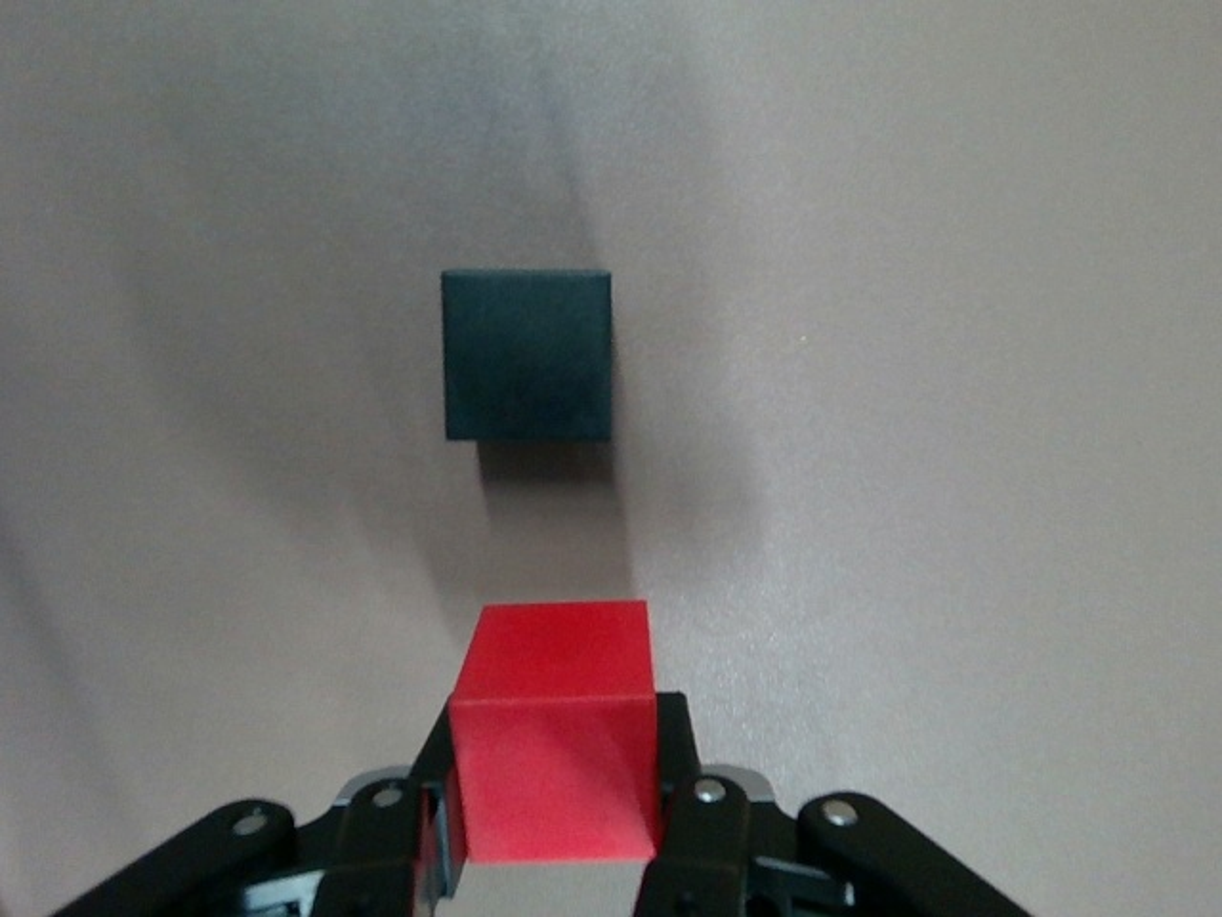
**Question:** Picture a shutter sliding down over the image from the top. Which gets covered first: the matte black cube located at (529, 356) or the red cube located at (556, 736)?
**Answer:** the matte black cube

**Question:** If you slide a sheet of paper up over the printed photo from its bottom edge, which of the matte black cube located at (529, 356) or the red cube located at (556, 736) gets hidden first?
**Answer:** the red cube

